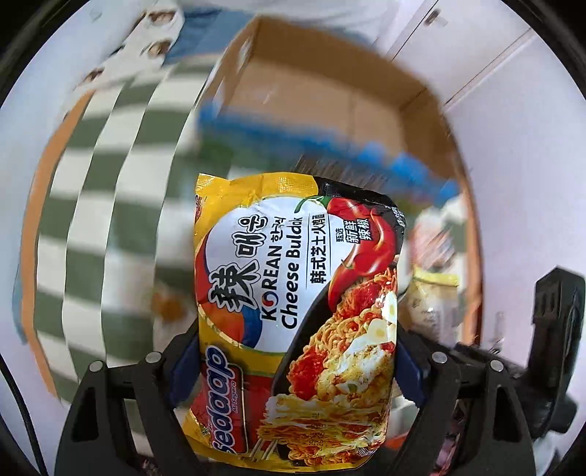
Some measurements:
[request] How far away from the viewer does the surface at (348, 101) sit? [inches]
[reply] 16.6 inches
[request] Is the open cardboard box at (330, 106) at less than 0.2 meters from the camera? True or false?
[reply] false
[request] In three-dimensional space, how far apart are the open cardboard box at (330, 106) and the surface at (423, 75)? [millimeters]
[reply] 1861 millimeters
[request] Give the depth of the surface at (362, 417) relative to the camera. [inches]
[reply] 3.1 inches
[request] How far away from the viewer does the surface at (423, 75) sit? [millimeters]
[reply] 1312 millimeters
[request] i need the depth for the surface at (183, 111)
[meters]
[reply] 0.335 meters
